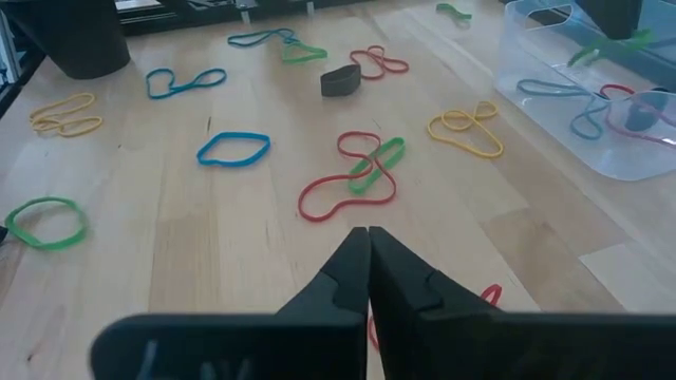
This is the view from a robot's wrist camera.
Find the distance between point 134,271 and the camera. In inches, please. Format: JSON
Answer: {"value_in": 9.4}
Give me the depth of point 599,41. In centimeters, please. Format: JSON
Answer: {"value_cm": 43.3}
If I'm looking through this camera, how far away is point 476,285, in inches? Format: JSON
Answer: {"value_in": 8.7}
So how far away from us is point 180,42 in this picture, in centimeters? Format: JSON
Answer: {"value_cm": 52.1}
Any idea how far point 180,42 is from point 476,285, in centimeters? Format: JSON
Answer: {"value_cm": 53.1}
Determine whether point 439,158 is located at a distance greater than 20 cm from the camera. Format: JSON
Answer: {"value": true}
